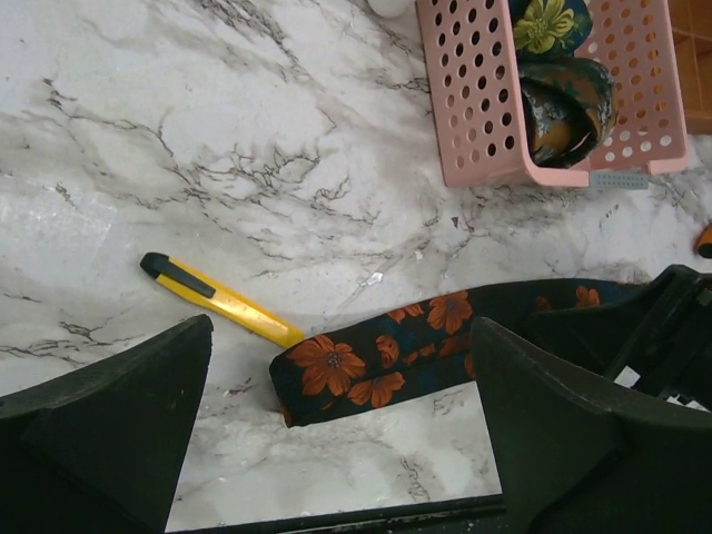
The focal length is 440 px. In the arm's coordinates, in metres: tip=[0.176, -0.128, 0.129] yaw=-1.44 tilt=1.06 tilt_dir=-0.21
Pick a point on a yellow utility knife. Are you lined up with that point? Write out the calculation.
Yellow utility knife: at (181, 278)
Where the gripper would land if it went straight down: (246, 321)
Gap right in the picture ≈ -0.036 m
Gap up in the picture ≈ 0.023 m
Picture right, in the arm's axes = (cos(yaw), sin(yaw)) = (cos(-1.44), sin(-1.44)) = (0.130, -0.991)
Picture up, in the arm's axes = (-sin(yaw), cos(yaw)) = (0.991, 0.130)
Move = gap right × picture right + gap up × picture up = -0.036 × (0.130, -0.991) + 0.023 × (0.991, 0.130) = (0.018, 0.039) m
Target = tip + move = (0.176, -0.128) + (0.018, 0.039) = (0.194, -0.089) m
Distance to move = √(0.018² + 0.039²) = 0.043 m
Lined up (within 0.02 m)? 0.043 ≥ 0.02, so no
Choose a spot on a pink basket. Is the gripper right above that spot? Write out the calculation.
Pink basket: at (468, 41)
Where the gripper would land if it went straight down: (246, 321)
Gap right in the picture ≈ 0.132 m
Gap up in the picture ≈ 0.184 m
Picture right, in the arm's axes = (cos(yaw), sin(yaw)) = (cos(-1.44), sin(-1.44)) = (0.130, -0.991)
Picture up, in the arm's axes = (-sin(yaw), cos(yaw)) = (0.991, 0.130)
Move = gap right × picture right + gap up × picture up = 0.132 × (0.130, -0.991) + 0.184 × (0.991, 0.130) = (0.200, -0.107) m
Target = tip + move = (0.176, -0.128) + (0.200, -0.107) = (0.376, -0.235) m
Distance to move = √(0.200² + (-0.107)²) = 0.227 m
Lined up (within 0.02 m)? 0.227 ≥ 0.02, so no
